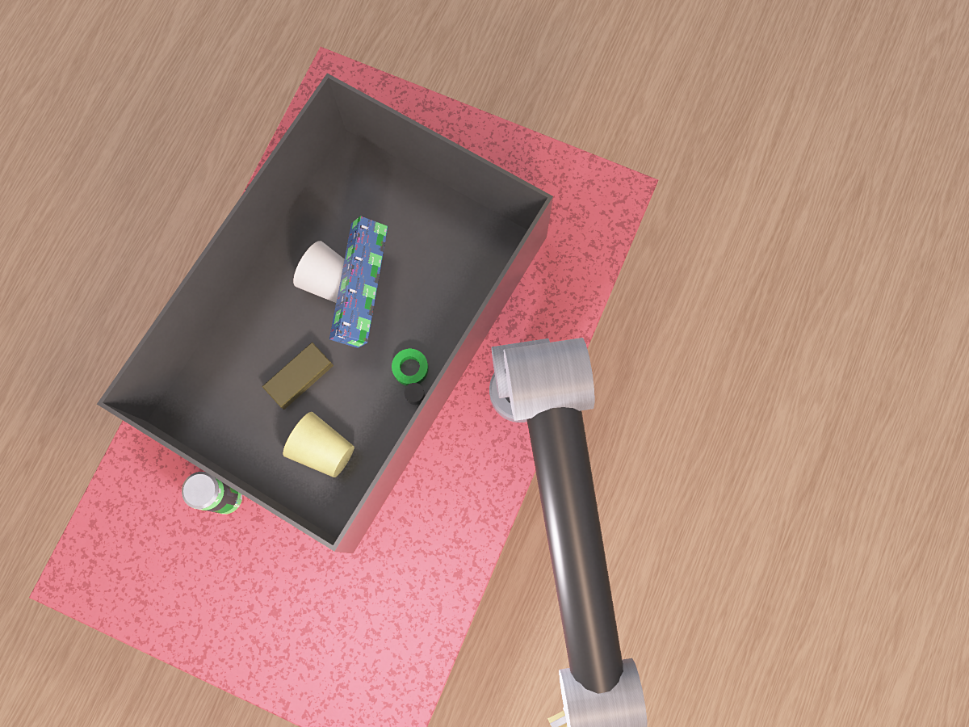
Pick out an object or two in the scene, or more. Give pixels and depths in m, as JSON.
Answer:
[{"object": "cup", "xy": [320, 271], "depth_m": 1.410}]

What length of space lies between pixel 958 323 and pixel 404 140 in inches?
56.04

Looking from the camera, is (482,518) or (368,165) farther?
(368,165)

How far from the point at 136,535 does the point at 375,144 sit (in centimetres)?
74.2

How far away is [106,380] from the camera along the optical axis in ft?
6.870

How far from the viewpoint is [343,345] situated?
146.4 centimetres

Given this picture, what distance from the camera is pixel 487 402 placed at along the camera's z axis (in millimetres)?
1444

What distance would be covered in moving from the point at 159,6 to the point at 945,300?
2069 mm

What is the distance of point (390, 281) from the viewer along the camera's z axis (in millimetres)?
1487

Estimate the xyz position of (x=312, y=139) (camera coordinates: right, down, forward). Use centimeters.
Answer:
(-27.6, -36.0, 145.0)

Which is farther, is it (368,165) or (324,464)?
(368,165)

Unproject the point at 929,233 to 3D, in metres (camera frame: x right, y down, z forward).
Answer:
(1.061, -0.311, 2.155)

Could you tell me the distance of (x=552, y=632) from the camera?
1961 millimetres

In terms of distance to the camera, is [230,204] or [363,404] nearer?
[363,404]

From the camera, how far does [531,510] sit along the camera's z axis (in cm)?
201.9

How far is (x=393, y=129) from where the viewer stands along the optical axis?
56.28 inches

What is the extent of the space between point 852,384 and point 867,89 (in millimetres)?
753

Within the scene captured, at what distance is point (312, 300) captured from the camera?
1481 mm
